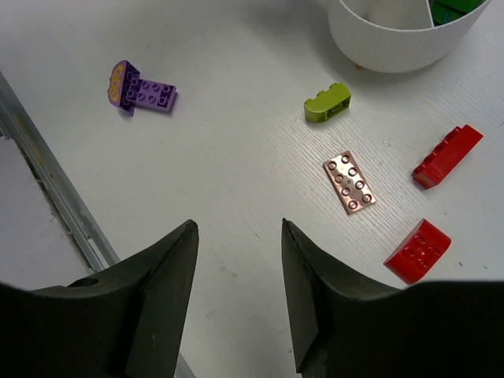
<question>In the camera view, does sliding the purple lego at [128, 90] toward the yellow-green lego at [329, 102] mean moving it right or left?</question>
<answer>Right</answer>
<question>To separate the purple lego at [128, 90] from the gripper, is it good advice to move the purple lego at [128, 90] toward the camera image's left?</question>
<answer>Yes</answer>
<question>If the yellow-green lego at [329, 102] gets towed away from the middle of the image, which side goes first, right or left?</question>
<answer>Right</answer>
